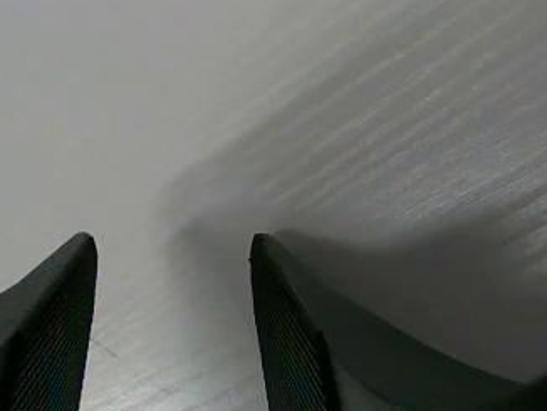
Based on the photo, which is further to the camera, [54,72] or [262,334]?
[54,72]

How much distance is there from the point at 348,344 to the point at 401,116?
0.198ft

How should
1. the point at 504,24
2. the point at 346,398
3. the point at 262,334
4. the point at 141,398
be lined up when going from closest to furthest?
the point at 346,398
the point at 504,24
the point at 262,334
the point at 141,398

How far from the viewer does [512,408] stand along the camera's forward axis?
44 mm

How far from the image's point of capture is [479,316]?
0.13m

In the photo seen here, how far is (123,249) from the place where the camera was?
0.567 feet

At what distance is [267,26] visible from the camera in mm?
152

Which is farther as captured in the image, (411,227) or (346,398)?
(411,227)

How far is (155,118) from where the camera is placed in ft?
0.55

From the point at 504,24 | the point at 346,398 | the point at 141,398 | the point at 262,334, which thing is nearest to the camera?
the point at 346,398

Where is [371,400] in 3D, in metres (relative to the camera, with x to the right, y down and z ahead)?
(0.009, 0.019, 0.067)

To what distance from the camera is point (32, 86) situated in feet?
0.63

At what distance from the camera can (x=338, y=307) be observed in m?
0.11

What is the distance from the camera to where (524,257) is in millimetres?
125

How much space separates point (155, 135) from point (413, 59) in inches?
2.68

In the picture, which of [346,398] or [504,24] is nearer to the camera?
[346,398]

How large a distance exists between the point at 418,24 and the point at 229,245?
6.4 cm

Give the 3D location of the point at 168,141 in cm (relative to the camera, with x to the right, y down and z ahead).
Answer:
(-2.7, -1.6, 16.6)

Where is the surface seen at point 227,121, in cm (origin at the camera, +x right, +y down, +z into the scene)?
(-1.1, -2.0, 15.7)

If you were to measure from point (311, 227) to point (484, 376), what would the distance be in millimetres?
68

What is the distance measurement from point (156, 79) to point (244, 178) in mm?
38

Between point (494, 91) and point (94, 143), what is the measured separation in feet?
0.34

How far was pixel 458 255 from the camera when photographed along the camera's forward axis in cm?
13.0
